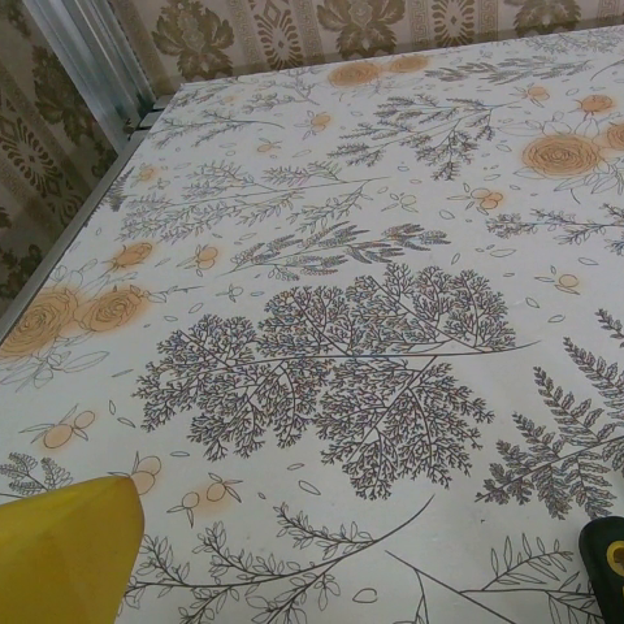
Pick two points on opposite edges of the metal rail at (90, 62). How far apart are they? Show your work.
Physical size ≈ 5.5 cm
Edges: (69, 76), (126, 40)
Size in the image = √((126 - 69)² + (76 - 40)²) = 67 px
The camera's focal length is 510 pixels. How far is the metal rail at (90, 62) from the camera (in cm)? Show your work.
Distance from the camera = focal length × physical size / size in the image = 510 × 5.5 / 67 = 41.9 cm
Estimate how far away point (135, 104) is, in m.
0.439
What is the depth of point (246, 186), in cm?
29.8
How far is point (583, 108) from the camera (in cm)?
29.5
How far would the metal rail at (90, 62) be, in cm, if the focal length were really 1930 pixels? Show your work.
Distance from the camera = focal length × physical size / size in the image = 1930 × 5.5 / 67 = 158.4 cm
